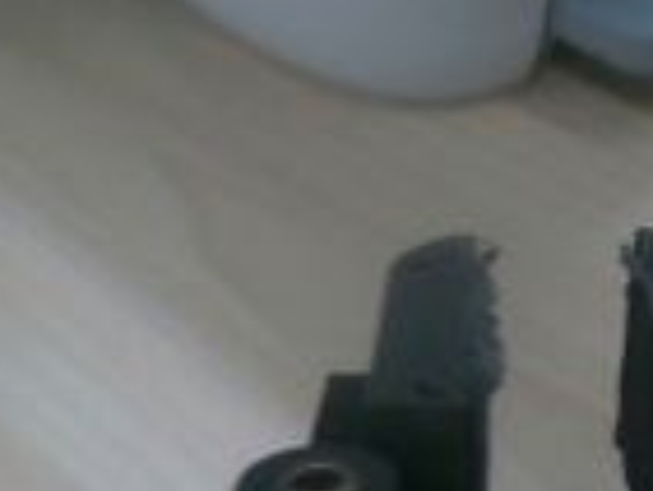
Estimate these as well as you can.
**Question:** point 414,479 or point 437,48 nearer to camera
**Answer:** point 414,479

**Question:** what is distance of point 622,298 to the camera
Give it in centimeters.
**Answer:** 21.4 cm

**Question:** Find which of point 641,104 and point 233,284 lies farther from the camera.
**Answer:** point 641,104

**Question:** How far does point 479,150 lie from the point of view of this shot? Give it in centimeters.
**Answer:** 24.7 cm

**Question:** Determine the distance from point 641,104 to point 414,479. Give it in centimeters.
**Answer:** 20.4 cm

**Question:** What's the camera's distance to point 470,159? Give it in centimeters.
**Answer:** 24.5 cm

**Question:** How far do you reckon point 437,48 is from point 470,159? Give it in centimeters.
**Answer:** 2.9 cm

